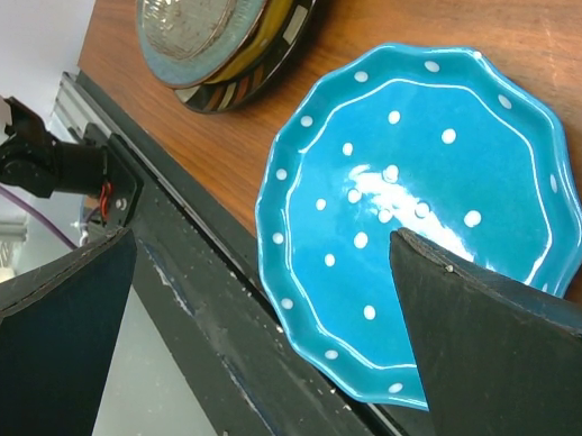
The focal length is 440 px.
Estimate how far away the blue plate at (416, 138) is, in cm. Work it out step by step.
Physical size ≈ 19.1 cm
Edge pixels: (282, 320), (540, 103)
Size in the image = √((540 − 282)² + (320 − 103)²) = 337 px
Depth = focal length × physical size / size in the image = 440 × 19.1 / 337 = 24.9 cm
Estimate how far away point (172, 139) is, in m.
0.47
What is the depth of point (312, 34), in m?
0.33
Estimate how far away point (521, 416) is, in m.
0.07
